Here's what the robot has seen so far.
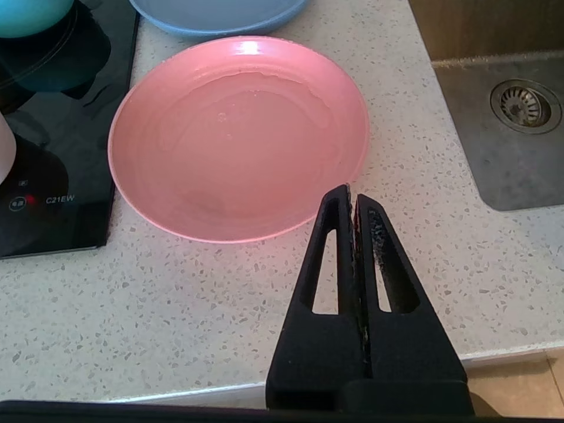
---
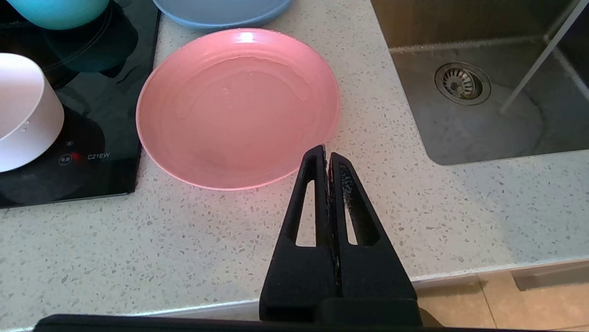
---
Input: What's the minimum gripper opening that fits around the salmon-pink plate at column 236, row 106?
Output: About 8.0 in.
